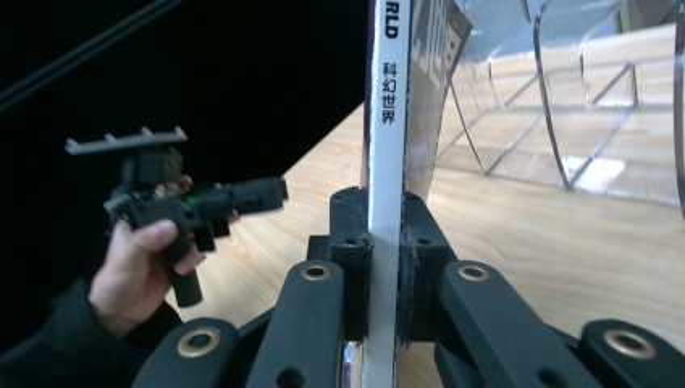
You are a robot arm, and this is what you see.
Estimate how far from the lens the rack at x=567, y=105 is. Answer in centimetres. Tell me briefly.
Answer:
The distance from the camera to the rack at x=567, y=105 is 36.8 cm.
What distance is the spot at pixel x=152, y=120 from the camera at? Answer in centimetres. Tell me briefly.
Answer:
The depth of the spot at pixel x=152, y=120 is 124.6 cm.
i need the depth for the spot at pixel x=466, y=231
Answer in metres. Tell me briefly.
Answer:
In camera coordinates, the spot at pixel x=466, y=231 has a depth of 0.311 m.
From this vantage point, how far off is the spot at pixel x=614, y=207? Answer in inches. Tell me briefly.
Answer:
The z-distance from the camera to the spot at pixel x=614, y=207 is 10.0 in.
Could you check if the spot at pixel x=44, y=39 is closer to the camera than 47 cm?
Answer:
no
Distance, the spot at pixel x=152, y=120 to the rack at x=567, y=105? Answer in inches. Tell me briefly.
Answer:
The Euclidean distance from the spot at pixel x=152, y=120 to the rack at x=567, y=105 measures 50.3 in.
